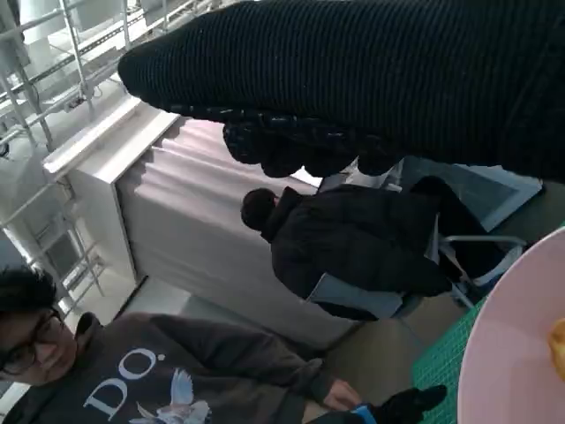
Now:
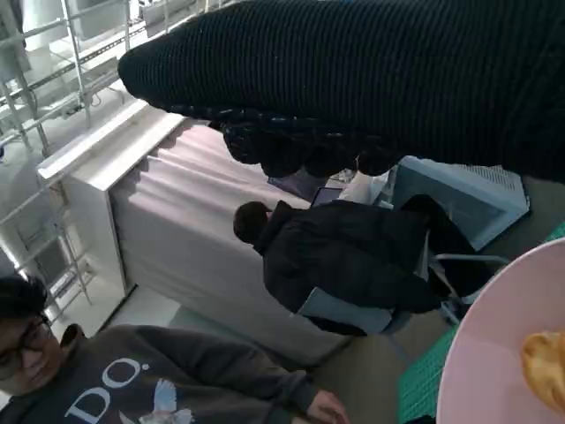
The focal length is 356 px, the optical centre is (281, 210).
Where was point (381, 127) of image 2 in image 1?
on the gripper
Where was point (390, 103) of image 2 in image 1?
on the gripper
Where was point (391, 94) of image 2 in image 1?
on the gripper
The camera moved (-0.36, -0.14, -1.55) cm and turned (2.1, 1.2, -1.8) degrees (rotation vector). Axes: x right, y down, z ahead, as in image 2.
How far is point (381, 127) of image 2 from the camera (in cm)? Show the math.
In image 1: it moves with the camera, so can't triangulate
Depth by eye ≈ 7.3 cm
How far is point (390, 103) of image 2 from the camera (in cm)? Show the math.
In image 1: it moves with the camera, so can't triangulate
Depth by eye ≈ 7.0 cm
